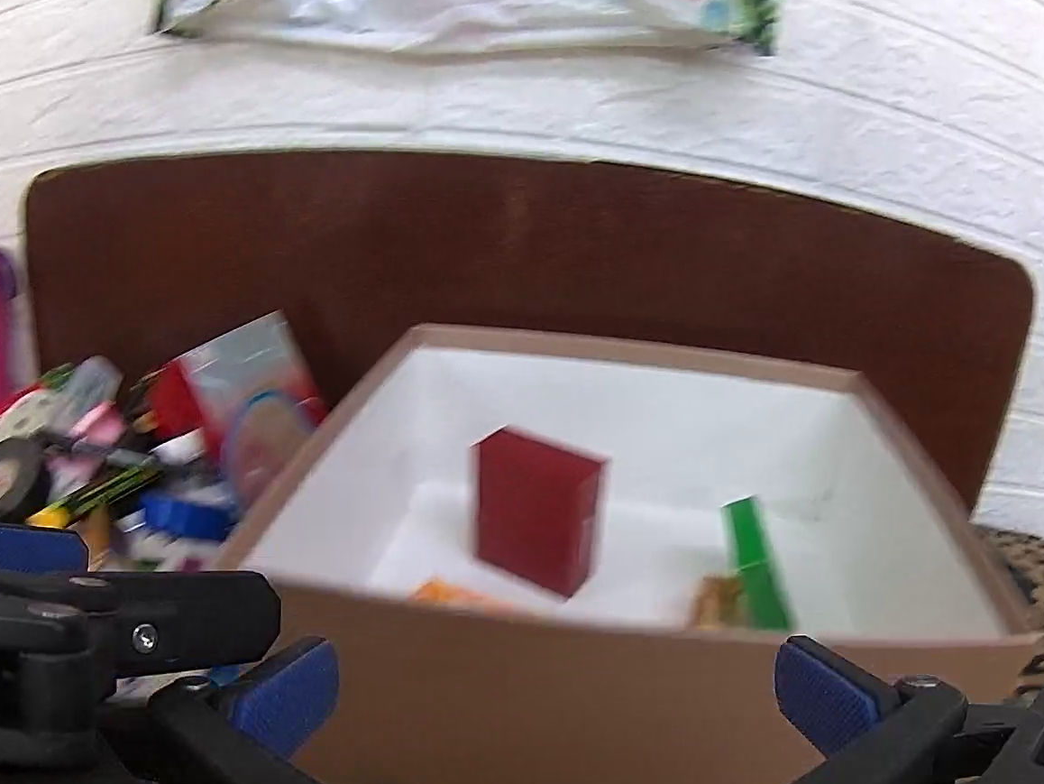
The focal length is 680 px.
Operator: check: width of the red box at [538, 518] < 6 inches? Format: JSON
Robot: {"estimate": true}
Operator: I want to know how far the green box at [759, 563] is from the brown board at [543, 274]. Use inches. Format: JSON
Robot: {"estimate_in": 9.7}
